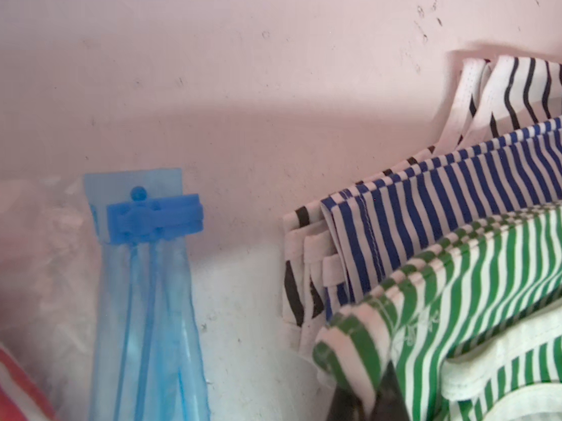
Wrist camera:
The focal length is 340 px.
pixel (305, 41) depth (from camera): 0.181 metres.
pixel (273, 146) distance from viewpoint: 0.176 metres.
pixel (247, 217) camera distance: 0.173 metres.
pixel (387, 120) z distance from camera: 0.185 metres.
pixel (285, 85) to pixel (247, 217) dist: 0.067 metres.
